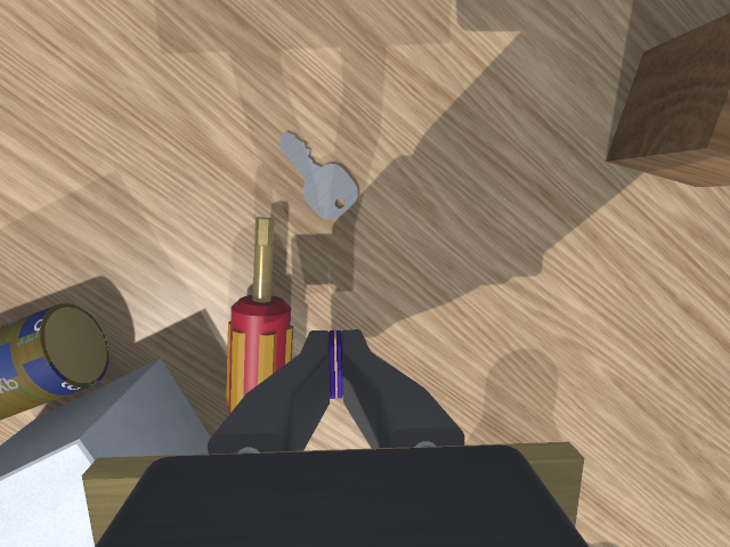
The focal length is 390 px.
How much farther away does the spot at (x=465, y=432) sit than the key at pixel (x=319, y=180) (cm)?

3.2 centimeters

closer one? the box at pixel (x=51, y=465) / the spot at (x=416, y=115)

the box at pixel (x=51, y=465)

I'd like the distance from the camera to the spot at (x=599, y=267). [cm]

17.6 centimeters

Give me the depth of the screwdriver at pixel (x=258, y=325). [cm]

13.9 centimeters

distance the spot at (x=493, y=411) and the screwdriver at pixel (x=258, y=325)
[cm]

11.7 centimeters

Estimate how far from the lens the spot at (x=578, y=218) is. [cm]

17.0 centimeters

Estimate how far from the lens the spot at (x=270, y=41) is. [cm]

14.4 centimeters

How far does the camera sit from the spot at (x=70, y=136) (cm)?

14.1 centimeters

